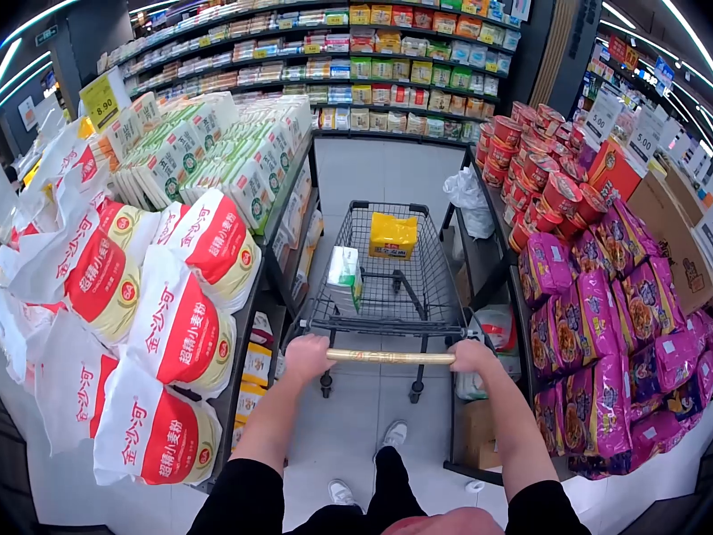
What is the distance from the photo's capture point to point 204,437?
45.9cm

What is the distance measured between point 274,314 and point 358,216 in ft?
1.969

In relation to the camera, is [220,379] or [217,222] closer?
[220,379]

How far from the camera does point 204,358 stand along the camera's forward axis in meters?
0.506

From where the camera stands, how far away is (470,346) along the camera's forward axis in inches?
21.92

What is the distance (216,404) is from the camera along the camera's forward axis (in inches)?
23.28

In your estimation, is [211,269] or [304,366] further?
[211,269]

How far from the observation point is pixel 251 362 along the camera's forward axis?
932 millimetres

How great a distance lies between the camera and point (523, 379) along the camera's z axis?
2.215 feet

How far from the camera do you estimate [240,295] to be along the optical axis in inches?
29.12

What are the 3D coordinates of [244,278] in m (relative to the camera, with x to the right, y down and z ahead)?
(-0.314, 0.031, 0.723)

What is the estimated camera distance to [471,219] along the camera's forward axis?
1.373 meters

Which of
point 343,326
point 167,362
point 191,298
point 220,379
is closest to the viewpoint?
point 167,362

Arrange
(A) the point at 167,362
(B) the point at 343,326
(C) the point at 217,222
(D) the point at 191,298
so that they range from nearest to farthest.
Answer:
(A) the point at 167,362 < (D) the point at 191,298 < (C) the point at 217,222 < (B) the point at 343,326

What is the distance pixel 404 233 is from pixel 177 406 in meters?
1.067

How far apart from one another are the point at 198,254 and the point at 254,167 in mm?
364

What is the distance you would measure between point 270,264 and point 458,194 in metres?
0.983

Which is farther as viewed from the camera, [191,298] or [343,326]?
[343,326]

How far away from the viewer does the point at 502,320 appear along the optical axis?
101.5 centimetres

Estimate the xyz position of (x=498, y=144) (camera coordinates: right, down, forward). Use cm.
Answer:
(57.7, -50.1, 92.4)

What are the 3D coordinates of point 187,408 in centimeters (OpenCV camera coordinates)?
(-36.6, 30.4, 44.9)

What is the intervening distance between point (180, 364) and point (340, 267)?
0.592 meters

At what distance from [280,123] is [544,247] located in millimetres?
1049
